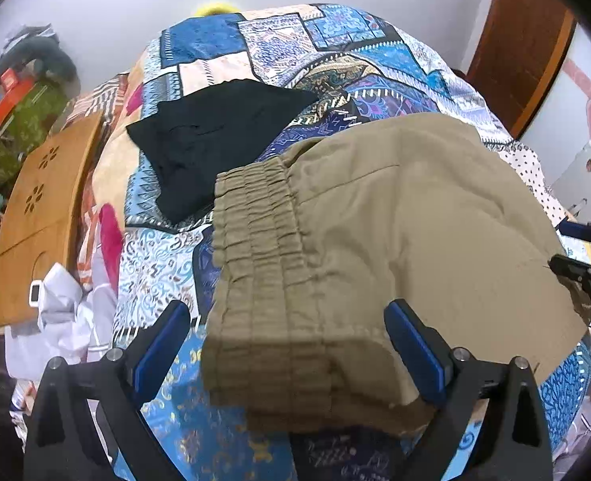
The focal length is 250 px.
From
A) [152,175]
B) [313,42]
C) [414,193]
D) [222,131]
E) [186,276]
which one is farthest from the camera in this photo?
[313,42]

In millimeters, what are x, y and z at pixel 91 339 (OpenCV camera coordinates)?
(-232, 116, 190)

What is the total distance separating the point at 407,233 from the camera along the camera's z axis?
0.410ft

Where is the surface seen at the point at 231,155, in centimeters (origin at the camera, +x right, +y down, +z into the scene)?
(-8.3, -11.1, 30.0)

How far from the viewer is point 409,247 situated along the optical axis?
12.2 centimetres

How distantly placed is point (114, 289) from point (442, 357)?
31.0 cm

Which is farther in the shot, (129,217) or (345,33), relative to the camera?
(345,33)

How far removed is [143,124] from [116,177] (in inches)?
4.87

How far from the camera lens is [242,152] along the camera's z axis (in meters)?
0.300

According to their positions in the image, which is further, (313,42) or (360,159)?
(313,42)

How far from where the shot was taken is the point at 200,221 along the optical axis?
27.5 cm

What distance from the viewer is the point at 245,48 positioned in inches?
16.92

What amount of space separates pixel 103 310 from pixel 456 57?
8.875 ft

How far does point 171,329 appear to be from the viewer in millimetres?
84

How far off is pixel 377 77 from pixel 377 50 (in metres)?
0.314

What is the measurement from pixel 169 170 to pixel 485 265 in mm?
350

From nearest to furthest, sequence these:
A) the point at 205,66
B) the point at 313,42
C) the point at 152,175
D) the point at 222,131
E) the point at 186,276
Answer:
1. the point at 186,276
2. the point at 152,175
3. the point at 222,131
4. the point at 205,66
5. the point at 313,42

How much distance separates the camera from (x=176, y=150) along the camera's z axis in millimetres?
306

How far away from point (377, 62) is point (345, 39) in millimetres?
269

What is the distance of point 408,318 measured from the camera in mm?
87

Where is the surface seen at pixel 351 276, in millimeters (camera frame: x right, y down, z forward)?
(28, 18, 119)

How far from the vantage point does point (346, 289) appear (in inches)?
4.56

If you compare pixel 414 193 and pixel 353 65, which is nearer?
pixel 414 193
